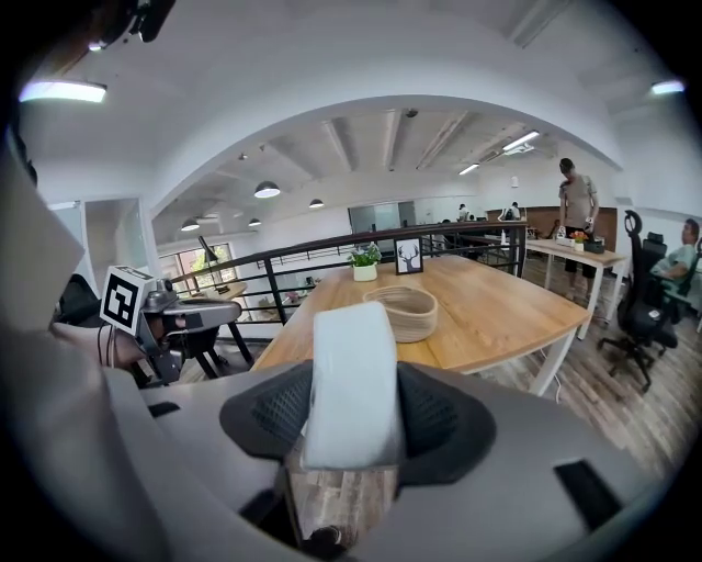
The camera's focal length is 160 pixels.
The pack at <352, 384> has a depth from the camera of 0.083 m.
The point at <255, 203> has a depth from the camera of 5.985 m.
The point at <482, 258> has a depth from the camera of 2.762 m.
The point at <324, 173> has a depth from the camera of 5.652 m.
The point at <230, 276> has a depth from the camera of 6.571 m.
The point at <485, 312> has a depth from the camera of 0.418 m.
